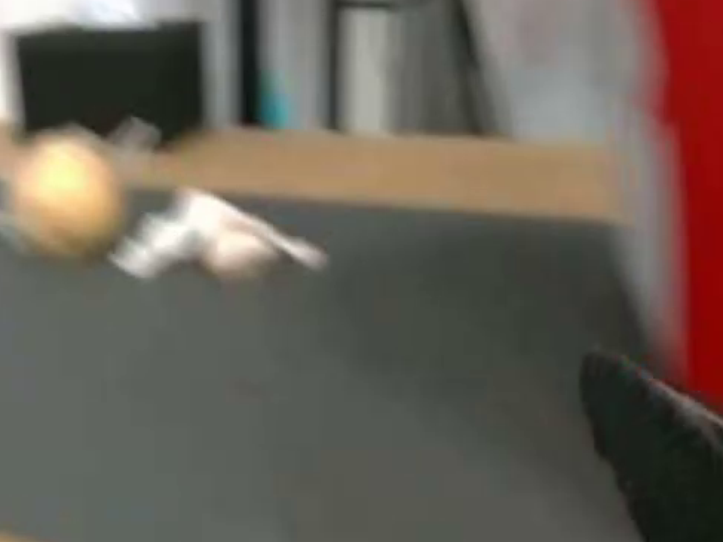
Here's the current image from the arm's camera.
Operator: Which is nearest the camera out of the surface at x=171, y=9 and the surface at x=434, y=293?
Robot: The surface at x=434, y=293
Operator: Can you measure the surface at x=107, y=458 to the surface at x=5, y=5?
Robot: About 78.1 cm
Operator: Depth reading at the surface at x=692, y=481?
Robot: About 10.5 cm
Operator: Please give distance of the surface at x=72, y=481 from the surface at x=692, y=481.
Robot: About 24.6 cm
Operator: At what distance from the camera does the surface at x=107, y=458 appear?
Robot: About 29.8 cm
